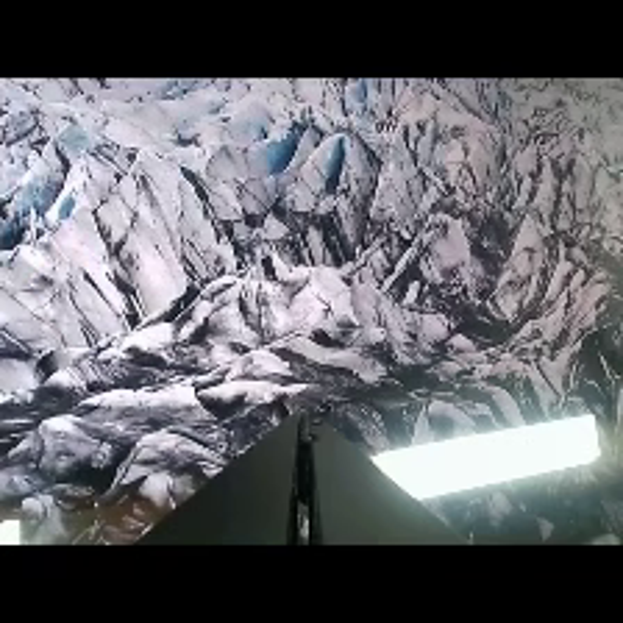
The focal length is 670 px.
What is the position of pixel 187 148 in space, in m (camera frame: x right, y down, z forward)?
(-0.077, -0.129, 0.497)

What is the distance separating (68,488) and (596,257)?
53.4 cm

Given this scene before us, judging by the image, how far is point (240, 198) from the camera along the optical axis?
0.509 metres

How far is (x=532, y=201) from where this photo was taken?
64.0 centimetres

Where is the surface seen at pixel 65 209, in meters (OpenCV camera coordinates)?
(-0.153, -0.076, 0.452)

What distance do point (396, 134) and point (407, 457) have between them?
27.6cm

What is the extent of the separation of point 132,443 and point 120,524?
0.172 feet

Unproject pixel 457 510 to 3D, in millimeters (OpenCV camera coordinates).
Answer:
(137, 155, 550)

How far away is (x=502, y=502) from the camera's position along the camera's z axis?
0.569 meters

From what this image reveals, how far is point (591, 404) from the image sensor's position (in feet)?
2.064

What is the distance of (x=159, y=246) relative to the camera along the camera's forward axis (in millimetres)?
477

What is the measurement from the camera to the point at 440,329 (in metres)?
0.571

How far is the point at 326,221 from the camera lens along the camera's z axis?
21.24 inches

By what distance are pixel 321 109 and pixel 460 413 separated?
280 mm

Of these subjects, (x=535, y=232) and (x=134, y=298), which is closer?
(x=134, y=298)

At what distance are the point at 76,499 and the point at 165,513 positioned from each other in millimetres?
59

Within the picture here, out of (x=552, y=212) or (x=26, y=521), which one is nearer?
(x=26, y=521)

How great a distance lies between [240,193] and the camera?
51.0cm

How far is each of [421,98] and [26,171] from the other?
1.142ft

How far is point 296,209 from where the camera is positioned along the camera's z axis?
0.529 metres
